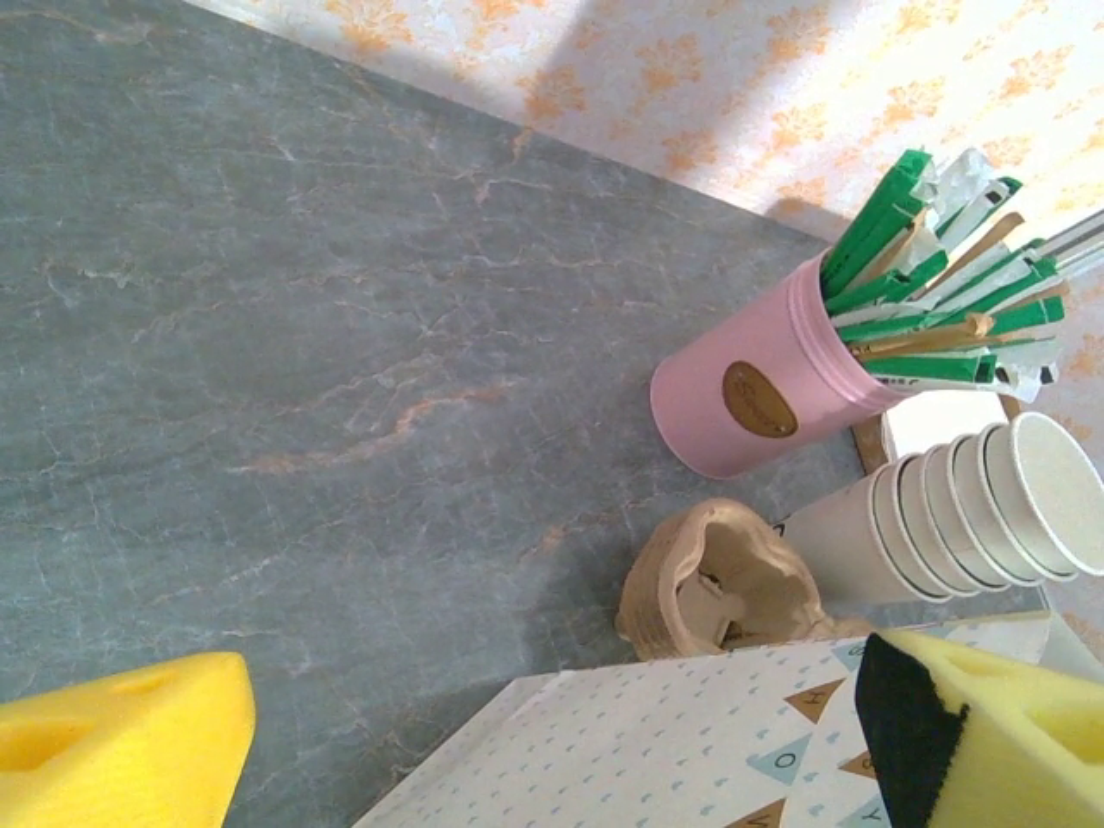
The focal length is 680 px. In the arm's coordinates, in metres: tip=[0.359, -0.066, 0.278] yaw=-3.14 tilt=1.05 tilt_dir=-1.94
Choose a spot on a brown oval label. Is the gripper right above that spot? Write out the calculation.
Brown oval label: pixel (756, 406)
Where the gripper would land: (238, 738)
Offset right in the picture ≈ 0.255 m
Offset up in the picture ≈ 0.192 m
Picture right, in the arm's axes = (cos(yaw), sin(yaw)) = (cos(-3.14), sin(-3.14)) = (-1.000, -0.002)
Picture up, in the arm's axes = (-sin(yaw), cos(yaw)) = (0.002, -1.000)
Move = offset right × picture right + offset up × picture up = 0.255 × (-1.000, -0.002) + 0.192 × (0.002, -1.000) = (-0.255, -0.193) m
Target = tip + move = (0.359, -0.066) + (-0.255, -0.193) = (0.104, -0.259) m
Distance to move = √((-0.255)² + (-0.193)²) = 0.320 m
Lined up (within 0.02 m)? 0.320 ≥ 0.02, so no
